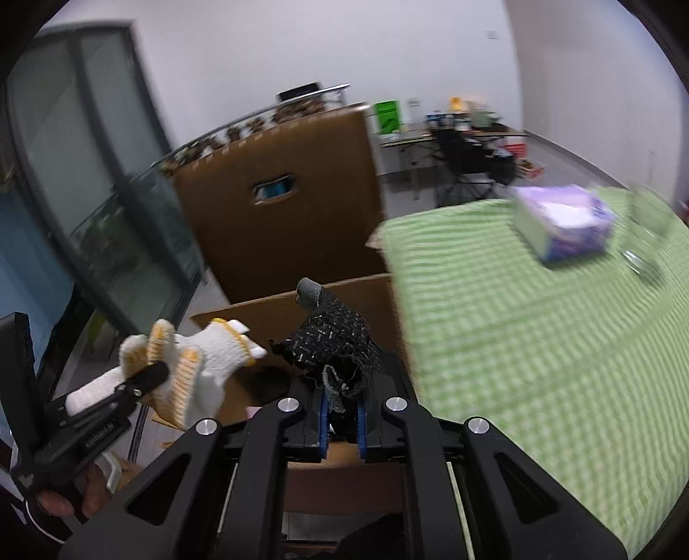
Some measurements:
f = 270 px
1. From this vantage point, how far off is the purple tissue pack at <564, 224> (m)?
Around 0.213 m
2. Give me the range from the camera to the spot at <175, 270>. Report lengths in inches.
Around 64.0 in
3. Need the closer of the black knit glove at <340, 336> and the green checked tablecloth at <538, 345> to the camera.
The black knit glove
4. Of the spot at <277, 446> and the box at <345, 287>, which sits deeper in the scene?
The box at <345, 287>
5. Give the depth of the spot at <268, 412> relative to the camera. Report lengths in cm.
Around 7.3 cm
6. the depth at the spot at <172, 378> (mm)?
Around 167 mm
